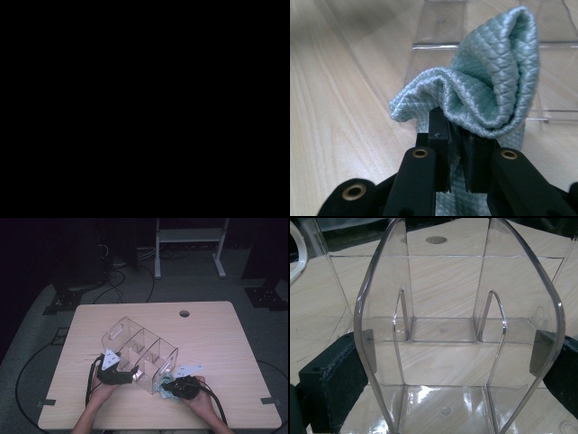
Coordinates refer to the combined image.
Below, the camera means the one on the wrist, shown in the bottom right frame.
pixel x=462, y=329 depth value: 0.242 metres
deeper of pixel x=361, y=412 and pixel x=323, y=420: pixel x=361, y=412
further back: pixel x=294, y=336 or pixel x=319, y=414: pixel x=294, y=336
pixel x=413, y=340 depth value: 0.230 metres
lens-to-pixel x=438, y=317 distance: 0.258 metres
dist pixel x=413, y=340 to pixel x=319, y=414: 0.169 metres
